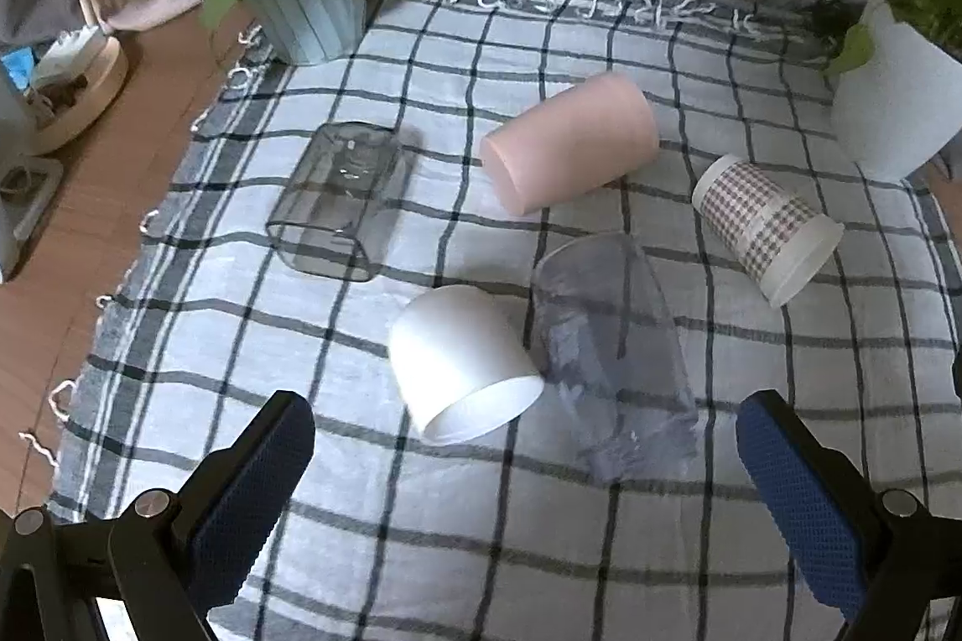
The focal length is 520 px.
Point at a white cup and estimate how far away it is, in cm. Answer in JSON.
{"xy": [463, 369], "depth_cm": 23.1}
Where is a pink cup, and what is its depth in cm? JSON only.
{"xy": [589, 134], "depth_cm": 32.5}
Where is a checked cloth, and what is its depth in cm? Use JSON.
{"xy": [472, 581], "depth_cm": 22.9}
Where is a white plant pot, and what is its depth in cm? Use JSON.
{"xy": [897, 108], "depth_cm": 34.3}
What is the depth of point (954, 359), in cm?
29.4
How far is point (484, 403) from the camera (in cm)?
26.7
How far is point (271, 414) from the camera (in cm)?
9.2
